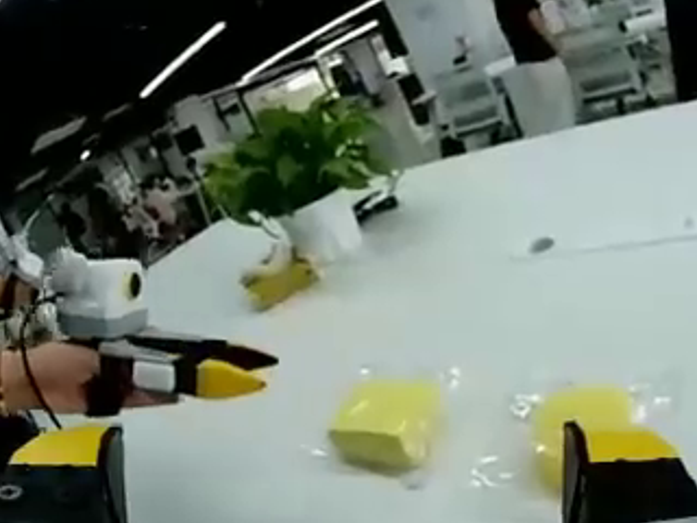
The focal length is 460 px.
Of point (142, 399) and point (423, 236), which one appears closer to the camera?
point (142, 399)

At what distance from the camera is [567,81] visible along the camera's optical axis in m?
2.51

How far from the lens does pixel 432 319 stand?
0.57m

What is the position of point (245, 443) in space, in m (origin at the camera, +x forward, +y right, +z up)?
(0.493, -0.118, -0.211)

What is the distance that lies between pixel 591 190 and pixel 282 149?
0.55 m

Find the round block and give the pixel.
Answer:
(587, 421)

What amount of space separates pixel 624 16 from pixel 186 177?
4.90 metres

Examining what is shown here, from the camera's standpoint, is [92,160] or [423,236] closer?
[423,236]

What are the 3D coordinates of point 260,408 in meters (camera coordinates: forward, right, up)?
(0.550, -0.109, -0.186)

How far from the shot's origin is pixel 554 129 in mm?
2679

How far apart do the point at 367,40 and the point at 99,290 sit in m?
5.57

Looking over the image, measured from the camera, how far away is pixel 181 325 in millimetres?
972

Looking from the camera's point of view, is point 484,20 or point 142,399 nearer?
point 142,399

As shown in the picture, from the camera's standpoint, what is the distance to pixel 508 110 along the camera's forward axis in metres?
3.15

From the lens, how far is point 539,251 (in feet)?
1.95

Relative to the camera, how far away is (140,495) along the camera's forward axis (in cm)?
46.1

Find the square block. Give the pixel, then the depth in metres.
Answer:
(384, 421), 0.378 metres

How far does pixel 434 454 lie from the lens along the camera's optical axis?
0.37m

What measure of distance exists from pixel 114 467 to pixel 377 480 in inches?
12.64
